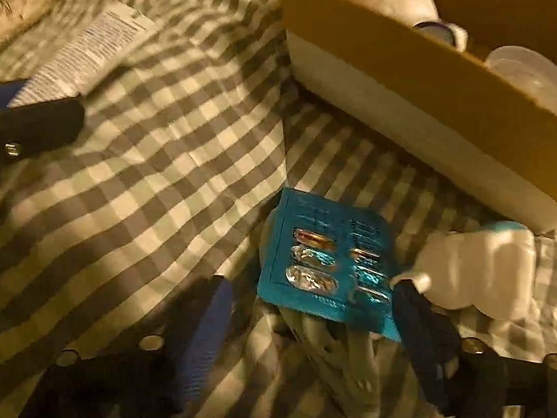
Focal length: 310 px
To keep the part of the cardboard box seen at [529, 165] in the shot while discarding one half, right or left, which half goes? left
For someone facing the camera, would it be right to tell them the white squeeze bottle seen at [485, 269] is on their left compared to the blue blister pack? yes
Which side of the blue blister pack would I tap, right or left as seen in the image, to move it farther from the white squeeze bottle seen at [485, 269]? right
